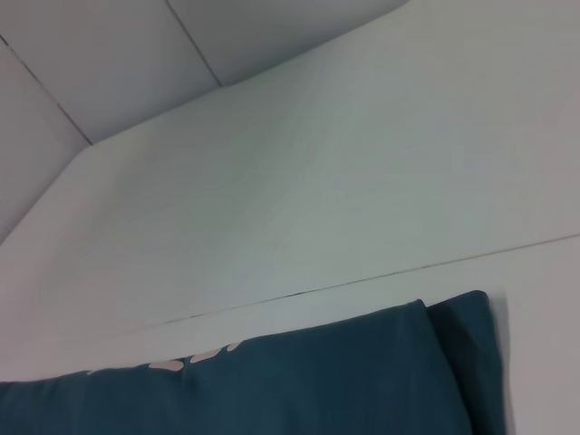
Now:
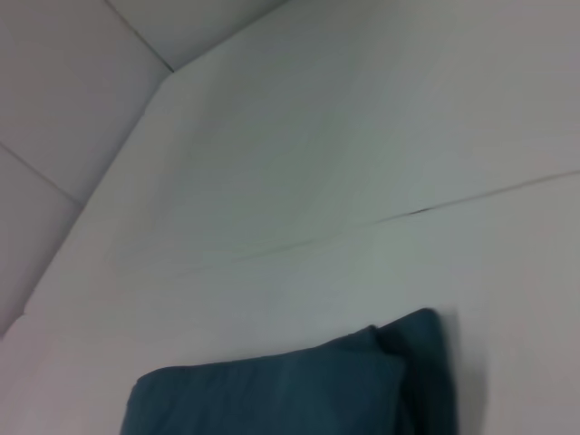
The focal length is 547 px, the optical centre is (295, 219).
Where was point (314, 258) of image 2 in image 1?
[197, 335]
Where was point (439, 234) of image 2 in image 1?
[306, 317]
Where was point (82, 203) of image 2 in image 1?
out of view
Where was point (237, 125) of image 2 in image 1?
[145, 203]
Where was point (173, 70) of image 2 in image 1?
[92, 142]
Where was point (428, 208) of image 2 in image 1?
[300, 294]
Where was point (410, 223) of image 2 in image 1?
[284, 306]
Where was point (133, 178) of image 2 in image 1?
[33, 246]
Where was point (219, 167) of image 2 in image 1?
[121, 241]
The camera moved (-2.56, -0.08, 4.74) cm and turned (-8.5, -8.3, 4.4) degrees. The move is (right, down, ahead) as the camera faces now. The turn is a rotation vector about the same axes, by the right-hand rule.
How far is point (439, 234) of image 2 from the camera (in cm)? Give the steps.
Match in image 1: (306, 317)
Lens distortion: small
Corrected for the turn = (306, 317) rotated by (8.5, 8.3, -4.4) degrees = (390, 231)
Parallax in x = 390 - 439 = -49 px
Pixels from centre = 390 - 295 = 95 px
Depth = (focal length * move right - pixels from centre * move ahead) / parallax = (547 * (-2.56) - 95 * 4.74) / (-49) = (-1400.32 - 450.3) / (-49) = -1850.62 / (-49) = 37.8 cm
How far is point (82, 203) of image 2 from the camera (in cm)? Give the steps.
Match in image 1: out of view, so can't triangulate
Depth by eye: about 101.9 cm
